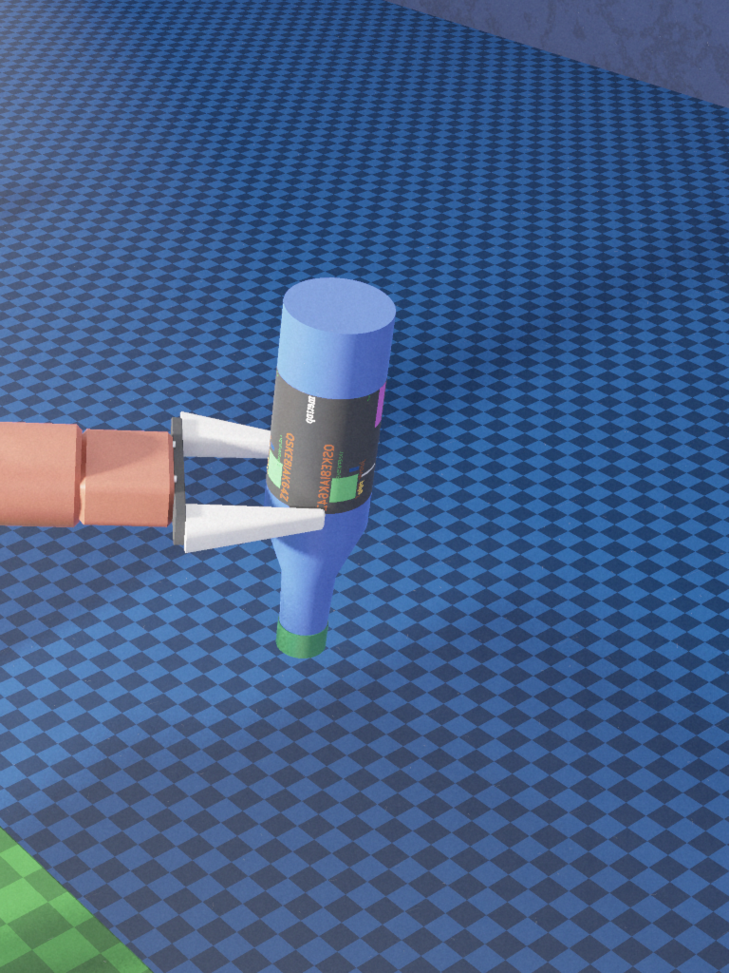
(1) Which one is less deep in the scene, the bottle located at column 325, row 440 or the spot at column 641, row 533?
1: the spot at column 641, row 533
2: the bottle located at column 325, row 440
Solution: 2
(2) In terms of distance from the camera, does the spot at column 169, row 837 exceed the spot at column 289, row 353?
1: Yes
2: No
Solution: 1
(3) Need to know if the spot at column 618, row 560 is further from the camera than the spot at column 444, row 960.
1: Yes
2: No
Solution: 1
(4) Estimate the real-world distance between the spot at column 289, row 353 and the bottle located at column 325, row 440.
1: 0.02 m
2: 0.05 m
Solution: 2
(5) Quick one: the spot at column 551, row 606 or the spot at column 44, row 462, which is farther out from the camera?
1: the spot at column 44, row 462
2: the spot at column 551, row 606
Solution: 2
